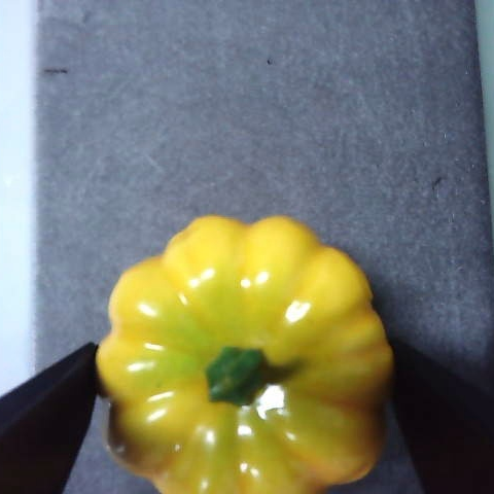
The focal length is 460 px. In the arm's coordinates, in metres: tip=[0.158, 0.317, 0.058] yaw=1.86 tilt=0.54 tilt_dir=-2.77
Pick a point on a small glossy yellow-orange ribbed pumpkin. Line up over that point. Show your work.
Small glossy yellow-orange ribbed pumpkin: at (244, 350)
Where the gripper would land: (245, 357)
Error right in the image ≈ 0.000 m
Error up in the image ≈ 0.004 m
Image right, in the arm's axes = (cos(yaw), sin(yaw)) = (cos(1.86), sin(1.86)) = (-0.285, 0.958)
Image up, in the arm's axes = (-sin(yaw), cos(yaw)) = (-0.958, -0.285)
Move = error right * image right + error up * image up = 0.000 * (-0.285, 0.958) + 0.004 * (-0.958, -0.285) = (-0.004, -0.001) m
Target = tip + move = (0.158, 0.317) + (-0.004, -0.001) = (0.154, 0.316) m
Distance to move = sqrt((-0.004)^2 + (-0.001)^2) = 0.004 m
Lined up before the move (within 0.02 m)? 0.004 < 0.02, so yes
